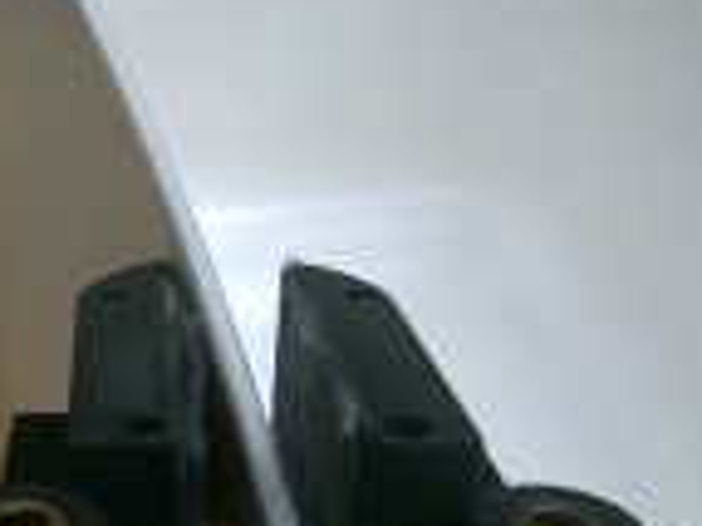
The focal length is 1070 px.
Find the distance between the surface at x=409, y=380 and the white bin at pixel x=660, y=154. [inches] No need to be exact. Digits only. 9
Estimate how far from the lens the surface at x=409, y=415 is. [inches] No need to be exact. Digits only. 3
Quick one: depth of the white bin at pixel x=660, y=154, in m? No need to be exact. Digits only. 0.30
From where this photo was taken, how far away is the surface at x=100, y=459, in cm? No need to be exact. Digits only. 7
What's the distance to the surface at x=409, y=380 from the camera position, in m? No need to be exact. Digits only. 0.08
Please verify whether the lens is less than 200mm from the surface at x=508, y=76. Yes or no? no
